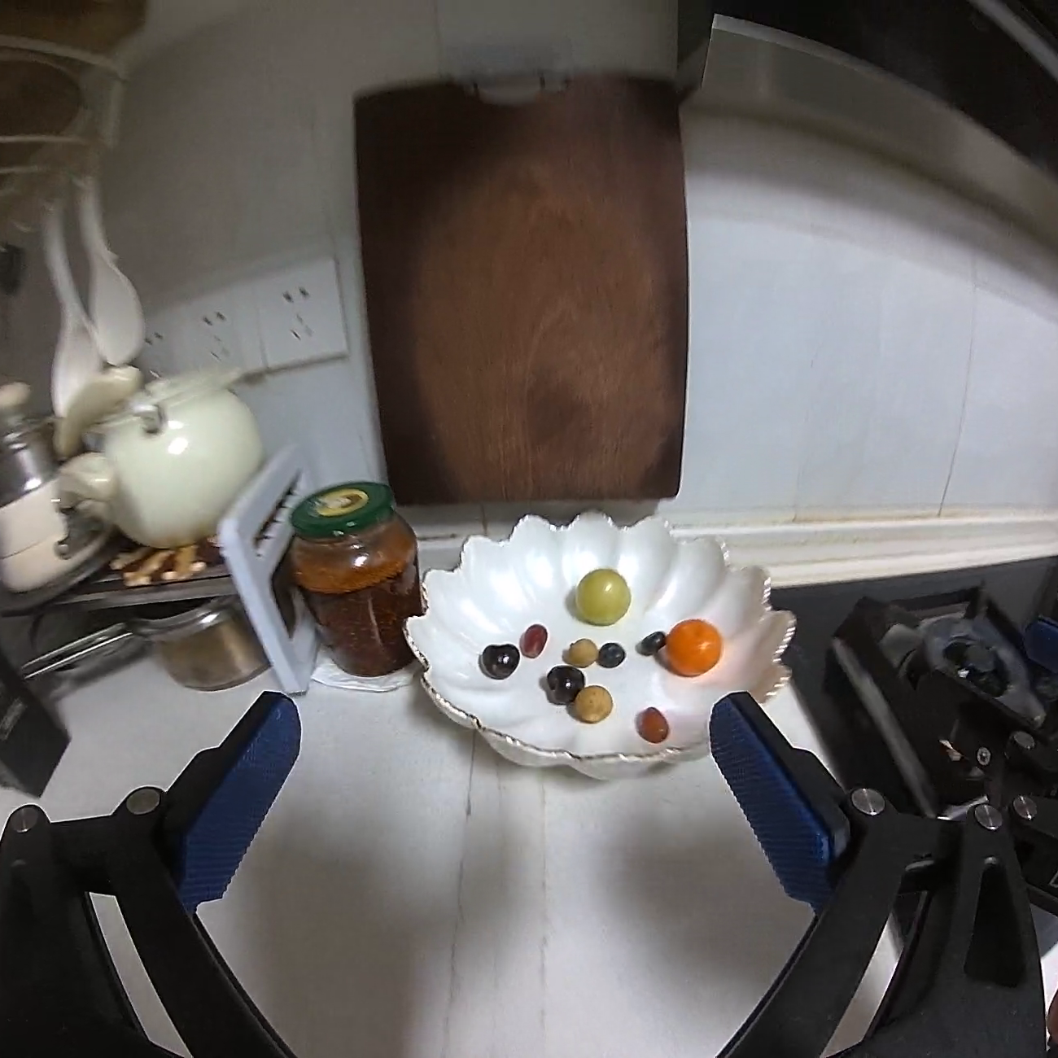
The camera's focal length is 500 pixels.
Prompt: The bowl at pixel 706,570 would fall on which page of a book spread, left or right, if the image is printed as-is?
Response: Right

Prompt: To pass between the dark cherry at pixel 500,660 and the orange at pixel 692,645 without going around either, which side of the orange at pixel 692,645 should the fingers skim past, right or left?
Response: Left

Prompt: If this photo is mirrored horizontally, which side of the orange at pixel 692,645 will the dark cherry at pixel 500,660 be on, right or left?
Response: Right

